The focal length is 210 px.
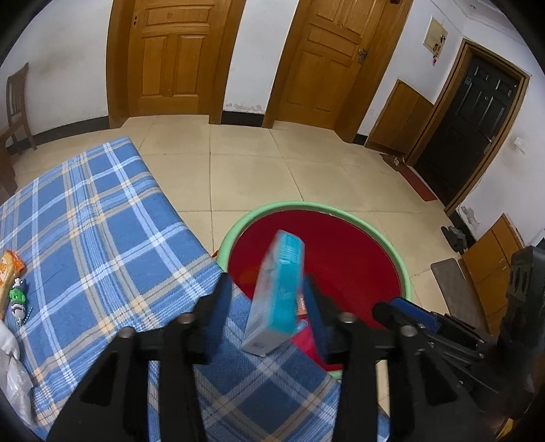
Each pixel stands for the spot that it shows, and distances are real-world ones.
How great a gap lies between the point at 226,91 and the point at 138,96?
0.808 m

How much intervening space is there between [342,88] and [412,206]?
4.387 feet

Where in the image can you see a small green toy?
(17,299)

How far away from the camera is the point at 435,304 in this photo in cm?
89.1

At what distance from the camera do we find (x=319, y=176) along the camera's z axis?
137.9 cm

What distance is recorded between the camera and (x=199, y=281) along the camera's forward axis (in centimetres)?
16.8

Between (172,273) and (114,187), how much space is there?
14.9 cm

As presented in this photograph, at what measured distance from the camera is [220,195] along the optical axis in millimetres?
1041

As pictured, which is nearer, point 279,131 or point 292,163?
point 292,163

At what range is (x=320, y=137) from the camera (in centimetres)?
185.3

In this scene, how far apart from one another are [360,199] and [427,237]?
663 millimetres

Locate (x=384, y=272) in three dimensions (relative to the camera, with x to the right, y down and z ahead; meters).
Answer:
(0.170, 0.070, 0.274)

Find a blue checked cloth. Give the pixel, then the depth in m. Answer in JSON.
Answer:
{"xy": [102, 238], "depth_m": 0.163}

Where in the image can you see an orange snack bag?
(8,268)

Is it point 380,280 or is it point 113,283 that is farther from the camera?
point 380,280

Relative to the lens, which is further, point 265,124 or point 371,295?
point 265,124

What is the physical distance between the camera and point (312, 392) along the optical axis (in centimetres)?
12.5

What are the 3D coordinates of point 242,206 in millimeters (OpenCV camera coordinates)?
(-135, -91, 1025)

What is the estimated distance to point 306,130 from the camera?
6.172 ft

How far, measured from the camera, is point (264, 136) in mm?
1565
